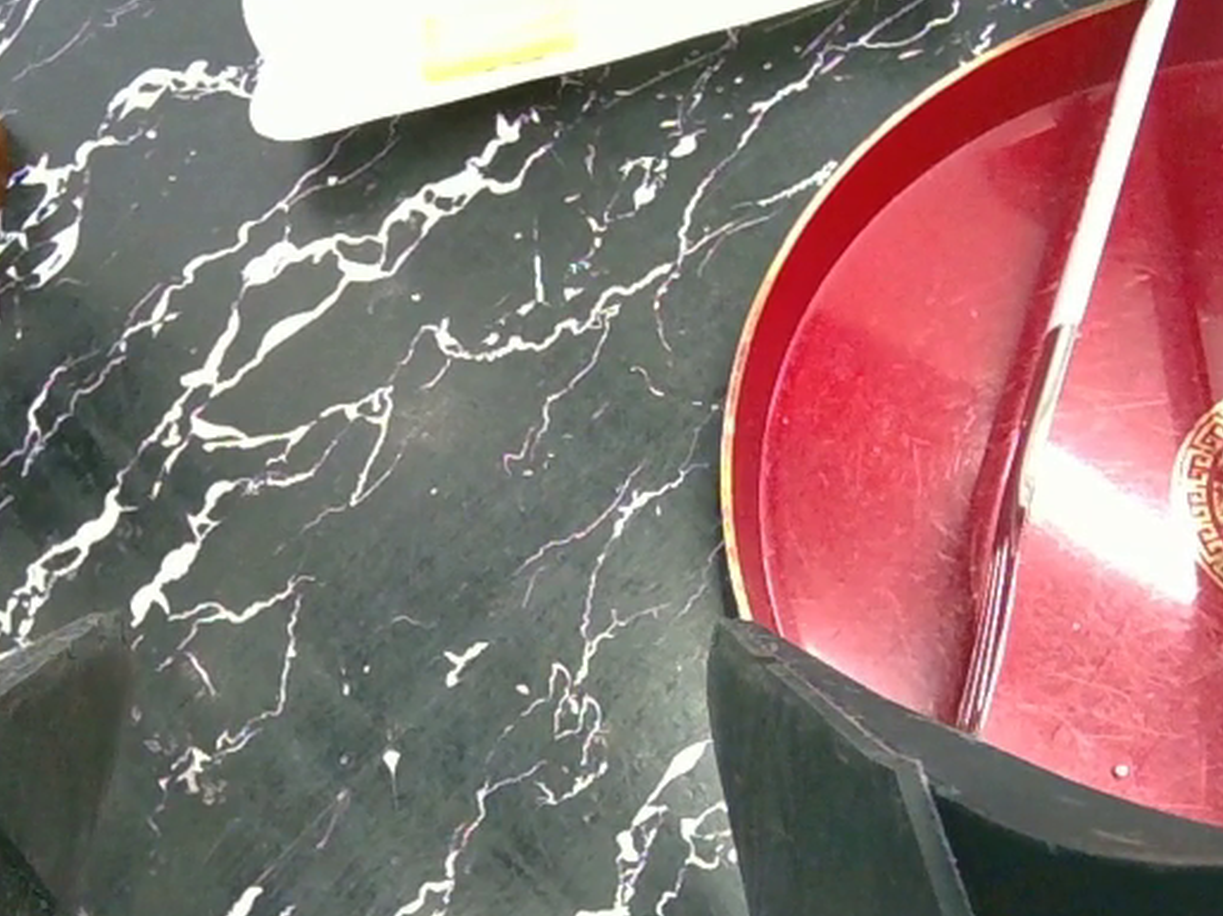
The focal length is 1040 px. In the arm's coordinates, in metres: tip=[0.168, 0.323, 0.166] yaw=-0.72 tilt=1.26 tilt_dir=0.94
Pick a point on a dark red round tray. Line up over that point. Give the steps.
Dark red round tray: at (907, 289)
Going straight down, the gripper lands at: (571, 777)
Offset right in the picture: about 0.108 m
Offset up in the picture: about 0.136 m
Picture right, in the arm's axes = (cos(yaw), sin(yaw)) = (cos(-0.72), sin(-0.72)) = (0.752, -0.659)
Picture up, in the arm's axes = (-sin(yaw), cos(yaw)) = (0.659, 0.752)
Move = offset right * picture right + offset up * picture up = 0.108 * (0.752, -0.659) + 0.136 * (0.659, 0.752) = (0.171, 0.031) m
Target = tip + move = (0.168, 0.323) + (0.171, 0.031) = (0.339, 0.354) m
Length of the move = sqrt(0.171^2 + 0.031^2) = 0.174 m
Lined up already (within 0.02 m)? 0.174 >= 0.02, so no
